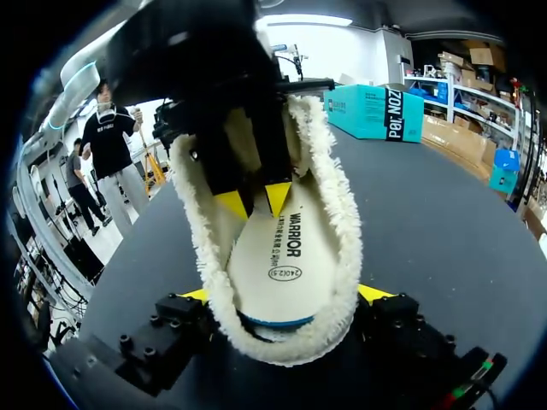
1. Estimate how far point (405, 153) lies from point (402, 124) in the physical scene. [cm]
about 13.2 centimeters
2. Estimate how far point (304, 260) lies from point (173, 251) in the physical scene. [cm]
about 13.8 centimeters
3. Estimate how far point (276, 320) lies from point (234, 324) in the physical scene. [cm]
about 1.8 centimeters
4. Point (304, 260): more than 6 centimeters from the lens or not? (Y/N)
Y
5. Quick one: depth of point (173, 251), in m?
about 0.153 meters
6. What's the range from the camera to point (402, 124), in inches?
about 14.3 inches
